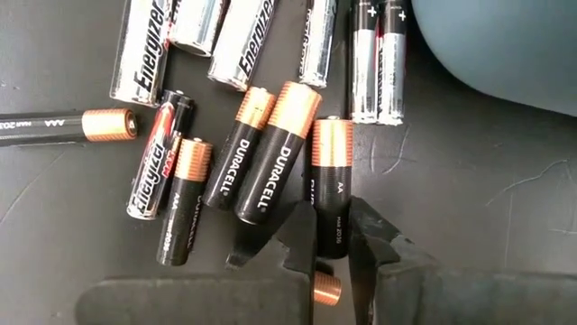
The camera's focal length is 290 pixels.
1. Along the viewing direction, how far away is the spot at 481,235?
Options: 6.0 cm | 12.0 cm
12.0 cm
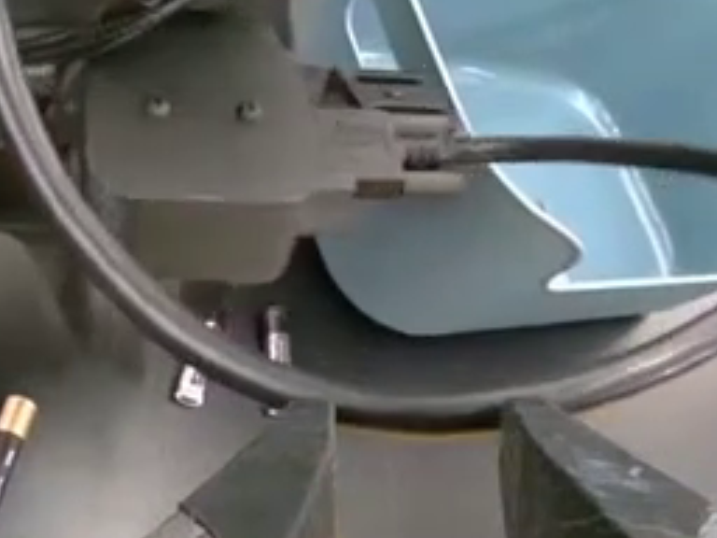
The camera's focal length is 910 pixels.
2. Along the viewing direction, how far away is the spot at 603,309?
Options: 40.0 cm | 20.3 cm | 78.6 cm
40.0 cm
